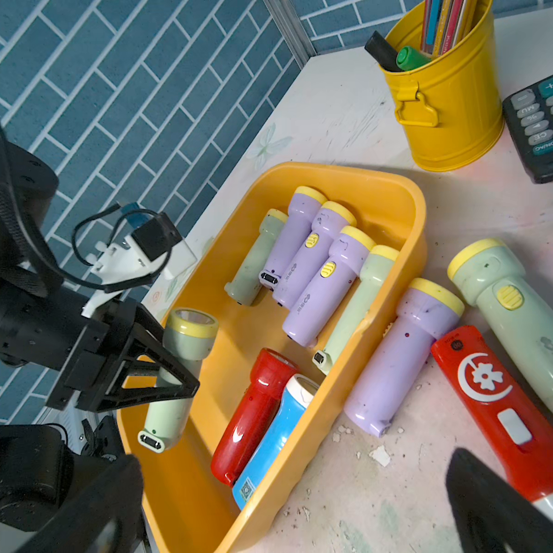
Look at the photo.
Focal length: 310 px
left or right for the gripped pale green flashlight located at (166, 415)
[A] right [B] left
-> B
how much further forward from fingertips to the gripped pale green flashlight located at (166, 415)
[A] 0.228m [B] 0.125m [C] 0.069m
-> B
